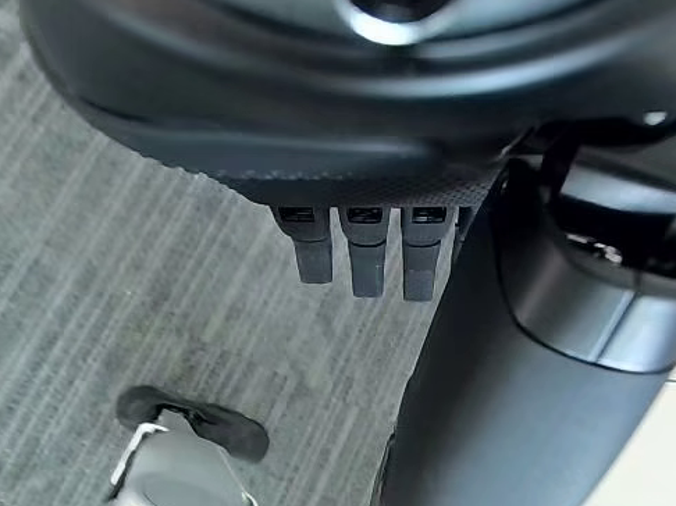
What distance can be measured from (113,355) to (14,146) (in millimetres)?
254

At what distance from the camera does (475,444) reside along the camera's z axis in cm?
5.9

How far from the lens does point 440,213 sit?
0.132m

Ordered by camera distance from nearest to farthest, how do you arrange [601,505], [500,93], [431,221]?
1. [500,93]
2. [431,221]
3. [601,505]

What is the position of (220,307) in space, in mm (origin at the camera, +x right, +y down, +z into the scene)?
(-149, 72, 568)

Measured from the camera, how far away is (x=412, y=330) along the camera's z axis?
2.120 ft

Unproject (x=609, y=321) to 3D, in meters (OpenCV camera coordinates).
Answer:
(0.033, 0.008, 0.047)

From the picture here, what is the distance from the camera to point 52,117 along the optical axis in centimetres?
53.7

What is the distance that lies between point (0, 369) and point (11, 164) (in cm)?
22.6

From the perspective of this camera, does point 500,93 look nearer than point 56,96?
Yes

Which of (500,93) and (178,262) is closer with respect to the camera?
(500,93)

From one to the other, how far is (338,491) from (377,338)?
0.750ft

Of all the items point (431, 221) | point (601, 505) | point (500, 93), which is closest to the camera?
point (500, 93)

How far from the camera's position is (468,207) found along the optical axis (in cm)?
11.8

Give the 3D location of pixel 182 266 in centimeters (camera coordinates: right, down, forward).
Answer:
(-19.1, 1.8, 56.0)

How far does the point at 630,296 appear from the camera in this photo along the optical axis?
45 millimetres

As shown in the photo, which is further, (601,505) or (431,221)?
(601,505)

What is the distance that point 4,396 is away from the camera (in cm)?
51.0

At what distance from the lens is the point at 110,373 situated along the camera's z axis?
537 millimetres

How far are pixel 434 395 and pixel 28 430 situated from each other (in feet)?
1.976

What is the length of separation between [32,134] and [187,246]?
0.645 feet

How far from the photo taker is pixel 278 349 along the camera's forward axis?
1.919ft
